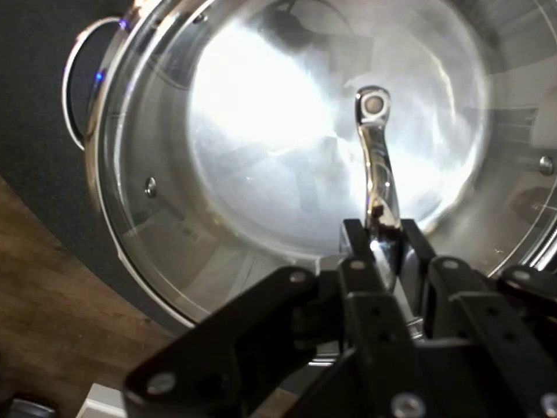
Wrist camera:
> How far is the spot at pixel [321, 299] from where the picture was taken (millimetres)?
about 120 mm
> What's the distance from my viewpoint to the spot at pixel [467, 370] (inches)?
about 3.4 in
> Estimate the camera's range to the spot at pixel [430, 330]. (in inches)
about 5.0 in
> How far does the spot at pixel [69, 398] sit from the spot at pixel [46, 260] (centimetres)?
about 56.9 cm
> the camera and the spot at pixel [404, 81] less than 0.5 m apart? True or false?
true
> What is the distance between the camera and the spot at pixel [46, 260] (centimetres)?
about 123.6 cm
